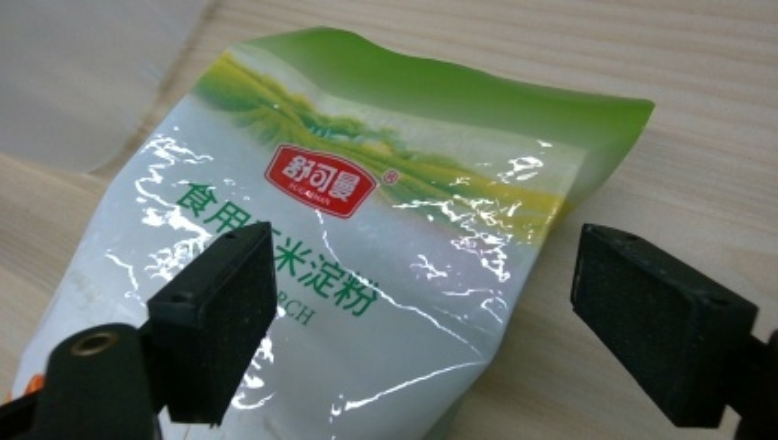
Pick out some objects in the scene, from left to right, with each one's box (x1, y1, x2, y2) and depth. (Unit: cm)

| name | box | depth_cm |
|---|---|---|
| translucent plastic container | [0, 0, 209, 170] | 16.5 |
| green white plastic bag | [17, 29, 653, 440] | 11.8 |

